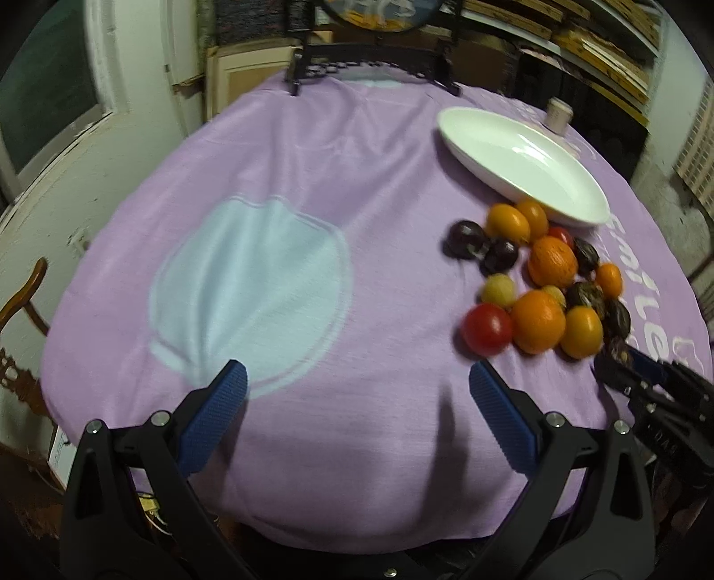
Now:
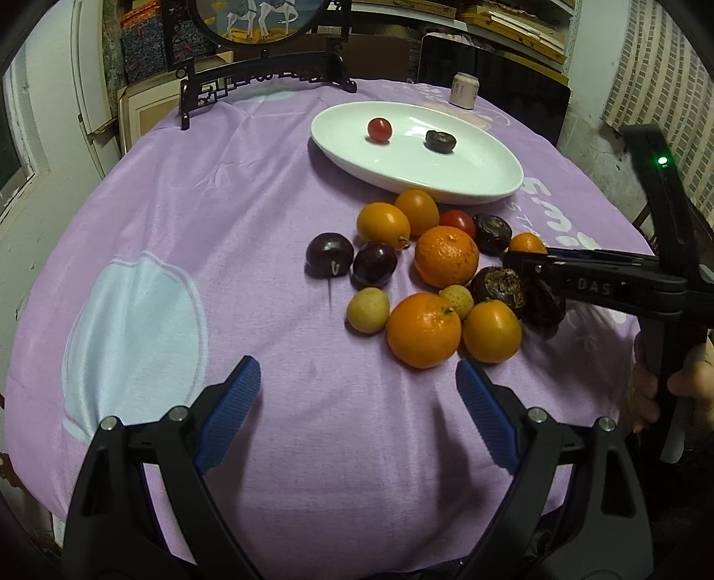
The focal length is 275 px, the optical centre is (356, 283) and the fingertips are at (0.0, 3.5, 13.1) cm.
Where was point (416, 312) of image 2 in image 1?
[540, 302]
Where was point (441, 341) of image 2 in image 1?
[553, 331]
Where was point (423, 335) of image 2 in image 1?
[543, 323]
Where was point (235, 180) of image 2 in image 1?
[364, 154]
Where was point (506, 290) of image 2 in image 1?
[593, 301]
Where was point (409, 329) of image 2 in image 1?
[532, 316]
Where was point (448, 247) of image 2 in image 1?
[558, 255]
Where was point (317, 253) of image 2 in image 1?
[459, 235]
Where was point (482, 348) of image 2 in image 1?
[573, 343]
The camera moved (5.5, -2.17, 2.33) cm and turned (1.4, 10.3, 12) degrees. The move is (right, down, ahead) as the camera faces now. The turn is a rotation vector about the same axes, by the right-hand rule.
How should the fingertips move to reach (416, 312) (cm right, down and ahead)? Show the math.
In image 1: (540, 302)
Lens distortion: too large to triangulate
Estimated depth ≈ 13.3 cm
Right of the camera = (x - centre x) × depth / focal length = (416 - 356) × 13.3 / 275 = 2.9 cm
Down from the camera = (y - centre y) × depth / focal length = (312 - 283) × 13.3 / 275 = 1.4 cm
From the fingertips = (right, down, depth) - fingertips = (2.9, 1.4, 13.3) - (0.0, 3.5, 13.1) = (2.9, -2.1, 0.2) cm
Between the fingers? no
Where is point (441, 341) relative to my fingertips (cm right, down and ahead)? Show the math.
In image 1: (553, 331)
Lens distortion: too large to triangulate
Estimated depth ≈ 12.8 cm
Right of the camera ≈ 4.1 cm
Down from the camera ≈ 2.8 cm
From the fingertips = (right, down, depth) - fingertips = (4.1, 2.8, 12.8) - (0.0, 3.5, 13.1) = (4.1, -0.7, -0.3) cm
Between the fingers? maybe
